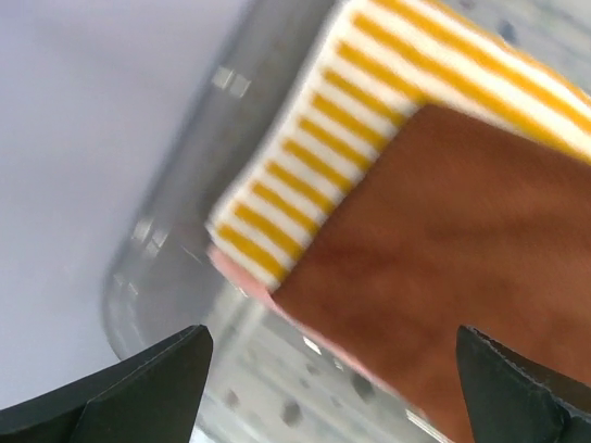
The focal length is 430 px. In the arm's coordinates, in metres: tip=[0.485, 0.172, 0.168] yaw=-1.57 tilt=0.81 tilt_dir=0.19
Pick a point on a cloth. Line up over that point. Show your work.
Cloth: at (474, 225)
Going straight down, the gripper lands at: (368, 301)
Gap right in the image: about 0.055 m
Gap up in the image: about 0.041 m
Image right, in the arm's axes = (cos(yaw), sin(yaw)) = (cos(-1.57), sin(-1.57)) = (0.001, -1.000)
Image up, in the arm's axes = (-sin(yaw), cos(yaw)) = (1.000, 0.001)
Move = gap right * image right + gap up * image up = 0.055 * (0.001, -1.000) + 0.041 * (1.000, 0.001) = (0.041, -0.055) m
New position = tip + move = (0.485, 0.172) + (0.041, -0.055) = (0.526, 0.117) m
Length of the move = sqrt(0.041^2 + (-0.055)^2) = 0.069 m
Lined up already (within 0.02 m)? 0.069 >= 0.02, so no
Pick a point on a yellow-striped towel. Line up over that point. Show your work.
Yellow-striped towel: at (389, 57)
Going straight down, the gripper lands at: (368, 301)
Gap right in the image: about 0.010 m
Gap up in the image: about 0.132 m
Image right, in the arm's axes = (cos(yaw), sin(yaw)) = (cos(-1.57), sin(-1.57)) = (0.001, -1.000)
Image up, in the arm's axes = (-sin(yaw), cos(yaw)) = (1.000, 0.001)
Move = gap right * image right + gap up * image up = 0.010 * (0.001, -1.000) + 0.132 * (1.000, 0.001) = (0.132, -0.010) m
New position = tip + move = (0.485, 0.172) + (0.132, -0.010) = (0.617, 0.162) m
Length of the move = sqrt(0.132^2 + (-0.010)^2) = 0.132 m
Lined up already (within 0.02 m)? 0.132 >= 0.02, so no
